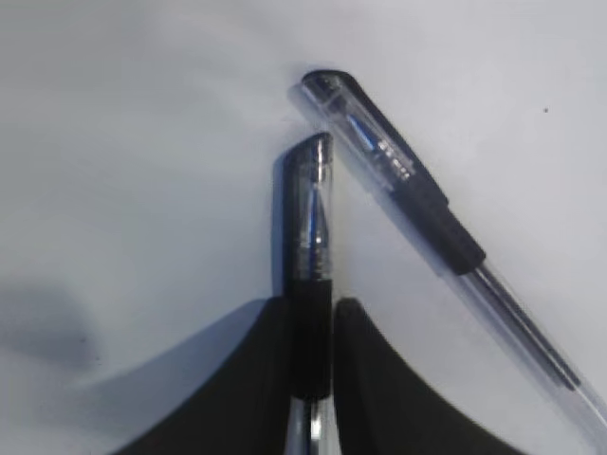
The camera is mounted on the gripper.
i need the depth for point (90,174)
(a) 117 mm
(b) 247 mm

a

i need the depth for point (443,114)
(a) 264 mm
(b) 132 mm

b

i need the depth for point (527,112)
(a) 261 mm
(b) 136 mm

b

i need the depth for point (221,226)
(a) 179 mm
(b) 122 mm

b

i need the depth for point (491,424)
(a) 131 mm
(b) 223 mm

a

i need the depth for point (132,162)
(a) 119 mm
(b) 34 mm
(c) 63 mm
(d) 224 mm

a

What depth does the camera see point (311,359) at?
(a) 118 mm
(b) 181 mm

a

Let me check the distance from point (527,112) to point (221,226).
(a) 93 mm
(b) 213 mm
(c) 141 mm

a

